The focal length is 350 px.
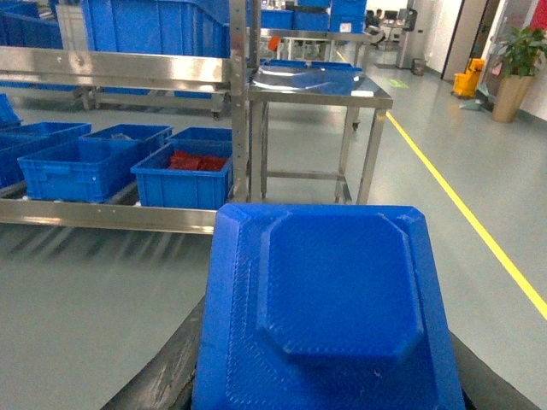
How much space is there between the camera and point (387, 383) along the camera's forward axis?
0.201 ft

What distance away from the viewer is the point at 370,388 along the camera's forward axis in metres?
0.061

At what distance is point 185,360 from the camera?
65 millimetres

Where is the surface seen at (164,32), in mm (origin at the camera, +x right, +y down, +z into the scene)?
(-348, -537, 1018)

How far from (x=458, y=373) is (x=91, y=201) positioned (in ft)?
5.076

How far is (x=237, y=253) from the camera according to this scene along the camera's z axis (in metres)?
0.067

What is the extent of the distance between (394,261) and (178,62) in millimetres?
1134

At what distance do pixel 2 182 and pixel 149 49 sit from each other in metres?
0.919

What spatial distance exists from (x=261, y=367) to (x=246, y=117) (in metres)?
1.287

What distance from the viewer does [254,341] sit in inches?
2.43

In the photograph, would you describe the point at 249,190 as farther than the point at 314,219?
Yes

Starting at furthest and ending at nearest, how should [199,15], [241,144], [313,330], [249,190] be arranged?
1. [249,190]
2. [241,144]
3. [199,15]
4. [313,330]

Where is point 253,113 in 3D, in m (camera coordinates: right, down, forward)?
(-0.110, -0.383, 1.317)

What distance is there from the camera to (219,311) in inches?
2.53

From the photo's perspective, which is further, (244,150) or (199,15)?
(244,150)

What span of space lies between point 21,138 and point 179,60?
47.08 inches

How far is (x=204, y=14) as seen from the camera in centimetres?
112.6

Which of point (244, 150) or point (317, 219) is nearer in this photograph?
point (317, 219)

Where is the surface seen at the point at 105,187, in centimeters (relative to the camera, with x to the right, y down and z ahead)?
(-71.6, -10.6, 139.7)

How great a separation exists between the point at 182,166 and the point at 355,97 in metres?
0.827

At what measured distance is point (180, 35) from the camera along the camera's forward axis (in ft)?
3.348

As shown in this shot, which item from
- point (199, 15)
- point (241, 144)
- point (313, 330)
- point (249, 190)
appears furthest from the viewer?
point (249, 190)

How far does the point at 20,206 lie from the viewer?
52.42 inches
